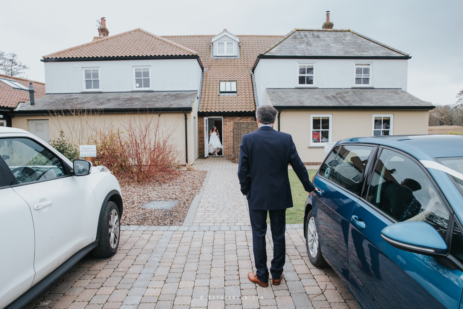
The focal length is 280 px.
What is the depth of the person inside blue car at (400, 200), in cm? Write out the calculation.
Opposite edges: (404, 179), (404, 220)
Real size ~ 29.9 cm
Size in the image = 220 - 179 = 41 px
Distance = focal length * real size / size in the image = 280 * 29.9 / 41 = 204.2 cm
